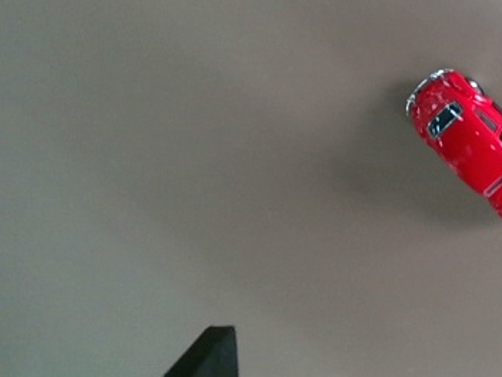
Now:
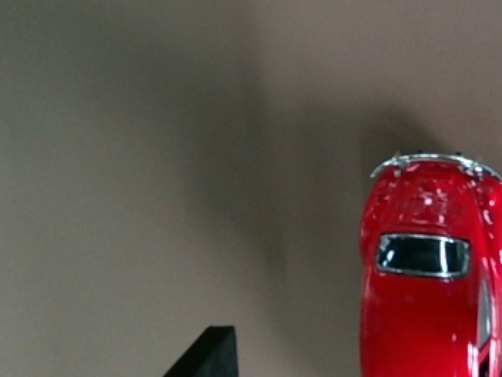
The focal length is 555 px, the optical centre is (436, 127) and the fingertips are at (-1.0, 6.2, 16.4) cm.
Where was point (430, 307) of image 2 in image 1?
[465, 132]
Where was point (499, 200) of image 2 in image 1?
[456, 76]
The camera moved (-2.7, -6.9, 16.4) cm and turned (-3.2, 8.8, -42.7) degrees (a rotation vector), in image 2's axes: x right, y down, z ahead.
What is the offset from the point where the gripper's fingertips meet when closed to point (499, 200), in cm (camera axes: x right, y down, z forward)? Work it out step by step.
In image 1: (456, 76)
Lens distortion: small
With the camera's turn undone = (456, 76) rotated by (3.2, -8.8, 42.7) degrees = (419, 44)
Parallax in y = 44 − 200 = -156 px
Pixels from centre = 44 − 127 = -83 px
Depth = (focal length × move down − pixels from centre × move ahead) / parallax = (555 × (-6.9) − (-83) × 16.4) / (-156) = (-3829.5 − (-1361.2)) / (-156) = -2468.3 / (-156) = 15.8 cm
Right of the camera = (x − centre x) × depth / focal length = (499 − 436) × 15.8 / 555 = 1.8 cm
Down from the camera = (y − centre y) × depth / focal length = (200 − 127) × 15.8 / 555 = 2.1 cm
From the fingertips = (right, down, depth) − fingertips = (1.8, 2.1, 15.8) − (-1.0, 6.2, 16.4) = (2.8, -4.1, -0.6) cm
Between the fingers? no
